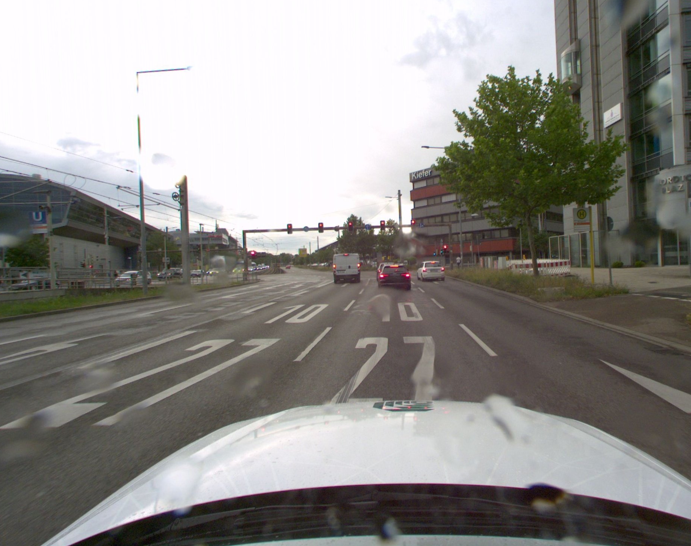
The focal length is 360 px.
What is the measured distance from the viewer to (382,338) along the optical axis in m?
7.22

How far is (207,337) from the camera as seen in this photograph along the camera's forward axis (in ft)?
27.0

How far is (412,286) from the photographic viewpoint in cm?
2037

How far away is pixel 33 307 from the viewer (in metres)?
13.5

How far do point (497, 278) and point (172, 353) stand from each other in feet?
50.5

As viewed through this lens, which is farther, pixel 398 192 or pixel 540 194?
pixel 398 192

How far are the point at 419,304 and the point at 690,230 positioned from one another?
13879 mm

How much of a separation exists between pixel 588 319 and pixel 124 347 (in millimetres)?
10108

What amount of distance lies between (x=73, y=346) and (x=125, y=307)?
7.97 meters

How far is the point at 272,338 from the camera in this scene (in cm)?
771

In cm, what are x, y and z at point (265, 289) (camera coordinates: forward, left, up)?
(2334, 473, -98)

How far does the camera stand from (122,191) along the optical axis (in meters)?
25.7

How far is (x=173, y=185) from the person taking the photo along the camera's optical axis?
24.5 metres

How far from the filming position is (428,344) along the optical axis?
21.6 ft

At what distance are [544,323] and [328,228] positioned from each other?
32.4 m

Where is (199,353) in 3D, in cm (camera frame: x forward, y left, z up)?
(664, 240, -135)

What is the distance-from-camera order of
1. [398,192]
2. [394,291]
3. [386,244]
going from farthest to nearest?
[386,244] → [398,192] → [394,291]

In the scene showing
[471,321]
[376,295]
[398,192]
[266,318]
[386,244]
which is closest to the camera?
[471,321]

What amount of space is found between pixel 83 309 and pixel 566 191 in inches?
778

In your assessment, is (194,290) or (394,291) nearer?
(394,291)

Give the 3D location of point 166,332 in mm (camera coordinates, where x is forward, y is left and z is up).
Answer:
(9147, 4025, -1341)

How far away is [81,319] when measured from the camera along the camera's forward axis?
38.8ft

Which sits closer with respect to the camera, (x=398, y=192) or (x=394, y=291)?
(x=394, y=291)
